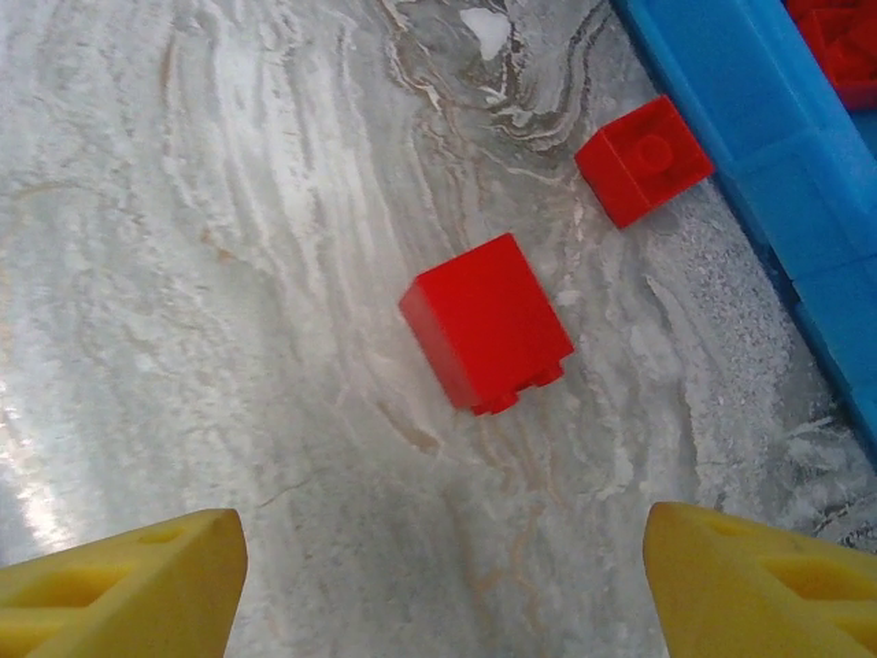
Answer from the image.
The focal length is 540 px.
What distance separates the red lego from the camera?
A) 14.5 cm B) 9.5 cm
A

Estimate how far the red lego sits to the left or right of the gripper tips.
1.2 cm right.

